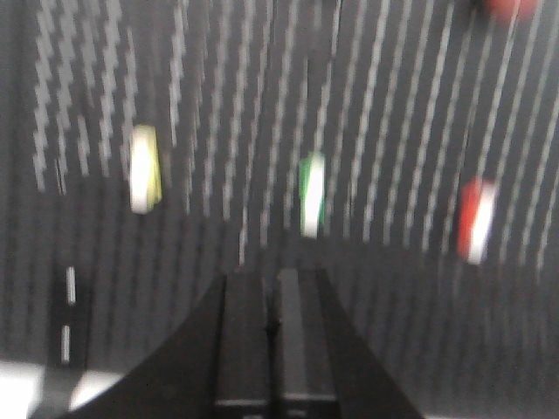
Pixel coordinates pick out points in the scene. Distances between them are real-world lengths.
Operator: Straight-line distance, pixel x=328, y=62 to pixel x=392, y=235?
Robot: 0.144 m
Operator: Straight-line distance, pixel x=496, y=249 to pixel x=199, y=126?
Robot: 0.256 m
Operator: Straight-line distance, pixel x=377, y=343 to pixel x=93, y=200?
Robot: 0.255 m
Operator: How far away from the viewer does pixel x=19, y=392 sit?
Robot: 0.346 m
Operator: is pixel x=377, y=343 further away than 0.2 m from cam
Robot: yes
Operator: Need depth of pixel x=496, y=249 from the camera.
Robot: 0.351 m
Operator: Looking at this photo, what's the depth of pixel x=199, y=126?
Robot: 0.328 m
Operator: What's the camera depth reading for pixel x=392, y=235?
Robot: 0.345 m
